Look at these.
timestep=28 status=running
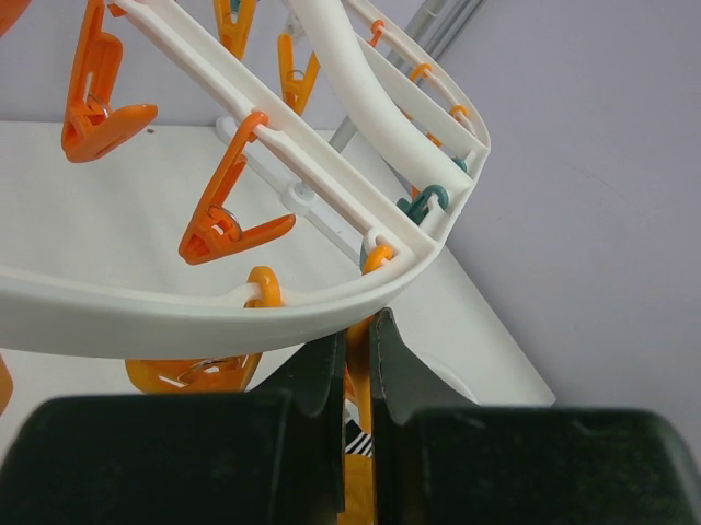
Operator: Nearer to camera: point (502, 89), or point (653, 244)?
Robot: point (653, 244)
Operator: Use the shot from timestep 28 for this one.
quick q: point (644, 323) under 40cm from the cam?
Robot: nope
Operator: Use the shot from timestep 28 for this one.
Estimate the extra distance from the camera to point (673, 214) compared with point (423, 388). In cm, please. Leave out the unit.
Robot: 56.1
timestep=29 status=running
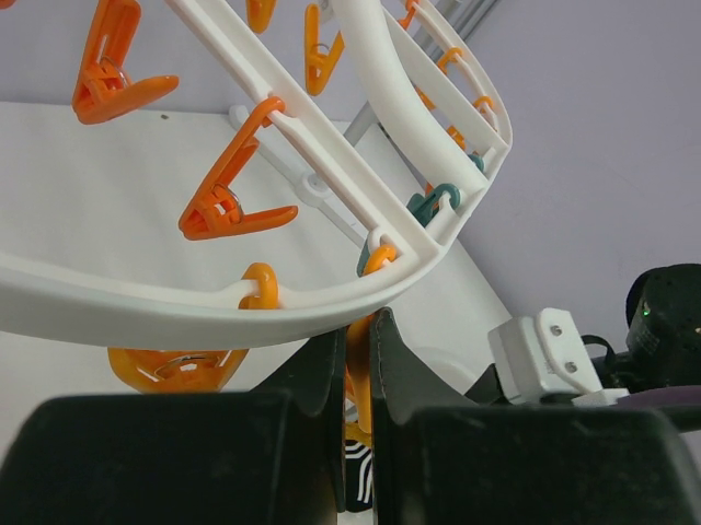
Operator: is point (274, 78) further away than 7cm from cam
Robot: yep
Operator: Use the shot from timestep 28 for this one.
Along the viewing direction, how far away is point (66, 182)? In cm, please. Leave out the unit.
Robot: 51.8
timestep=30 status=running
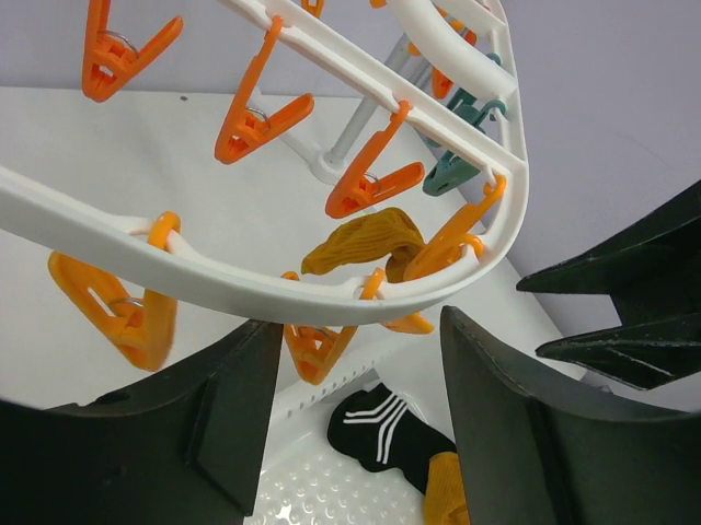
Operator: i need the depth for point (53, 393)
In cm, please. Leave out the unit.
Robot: 37.8
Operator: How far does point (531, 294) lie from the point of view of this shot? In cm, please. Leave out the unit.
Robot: 83.9
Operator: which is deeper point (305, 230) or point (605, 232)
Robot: point (605, 232)
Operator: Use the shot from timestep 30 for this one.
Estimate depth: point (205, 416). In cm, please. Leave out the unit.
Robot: 7.9
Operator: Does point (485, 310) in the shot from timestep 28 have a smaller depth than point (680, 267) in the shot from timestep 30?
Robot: nope
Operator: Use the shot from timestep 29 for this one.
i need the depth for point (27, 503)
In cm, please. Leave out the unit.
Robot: 3.0
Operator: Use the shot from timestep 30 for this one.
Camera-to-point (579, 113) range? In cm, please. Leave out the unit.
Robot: 72.7
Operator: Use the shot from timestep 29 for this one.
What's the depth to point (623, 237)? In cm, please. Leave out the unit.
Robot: 69.7
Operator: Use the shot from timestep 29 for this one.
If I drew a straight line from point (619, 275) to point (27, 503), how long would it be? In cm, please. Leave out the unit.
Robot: 82.7
